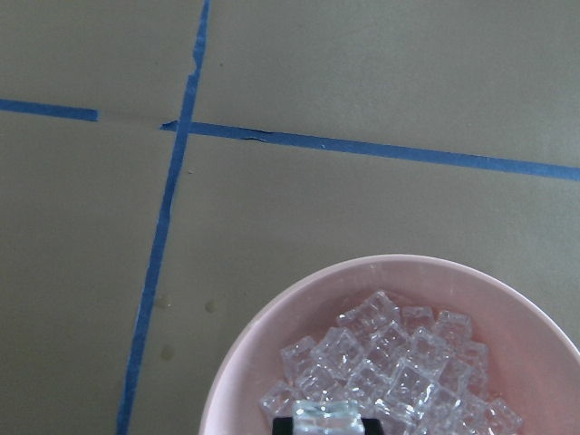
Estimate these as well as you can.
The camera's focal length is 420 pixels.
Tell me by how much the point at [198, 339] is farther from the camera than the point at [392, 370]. approximately 0.052 m
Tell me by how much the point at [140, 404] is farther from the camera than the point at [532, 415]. approximately 0.055 m
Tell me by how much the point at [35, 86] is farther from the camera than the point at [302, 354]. approximately 0.085 m
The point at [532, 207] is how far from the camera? approximately 0.322 m
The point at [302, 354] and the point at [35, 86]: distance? approximately 0.311 m
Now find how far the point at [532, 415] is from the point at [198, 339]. approximately 0.221 m
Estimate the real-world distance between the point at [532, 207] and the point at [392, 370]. approximately 0.173 m
